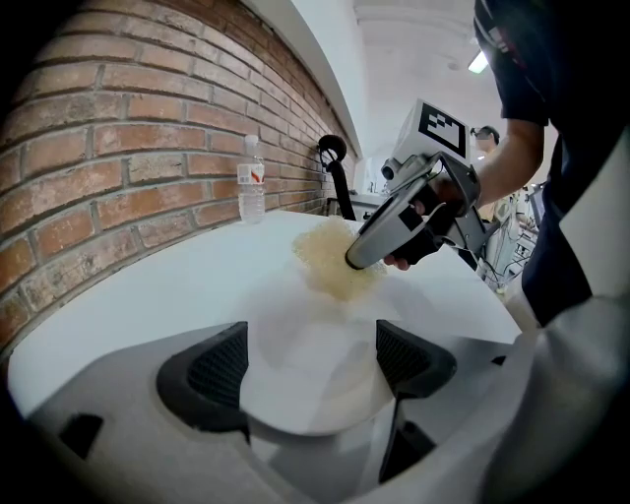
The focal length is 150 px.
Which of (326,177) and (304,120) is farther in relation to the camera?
(326,177)

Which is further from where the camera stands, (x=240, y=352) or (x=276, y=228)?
(x=276, y=228)

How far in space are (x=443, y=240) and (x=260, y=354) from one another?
0.217 meters

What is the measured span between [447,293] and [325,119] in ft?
3.918

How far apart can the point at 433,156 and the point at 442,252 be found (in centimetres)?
30.8

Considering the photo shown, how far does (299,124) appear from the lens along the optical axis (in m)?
0.577

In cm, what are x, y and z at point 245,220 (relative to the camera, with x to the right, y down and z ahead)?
(-19.1, -9.1, 37.9)

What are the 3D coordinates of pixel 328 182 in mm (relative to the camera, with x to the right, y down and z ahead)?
(107, -594, 1172)

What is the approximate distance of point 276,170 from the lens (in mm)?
523

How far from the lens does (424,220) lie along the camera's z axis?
113 mm

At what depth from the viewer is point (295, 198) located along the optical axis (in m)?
0.723

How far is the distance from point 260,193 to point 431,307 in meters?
0.425

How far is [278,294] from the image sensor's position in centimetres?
16.0

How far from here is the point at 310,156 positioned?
766mm

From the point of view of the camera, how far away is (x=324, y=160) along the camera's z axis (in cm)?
87.1

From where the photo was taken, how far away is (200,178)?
0.266m

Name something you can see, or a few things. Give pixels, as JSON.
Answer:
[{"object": "brick wall", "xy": [118, 148]}]

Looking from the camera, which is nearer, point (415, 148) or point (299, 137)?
point (415, 148)
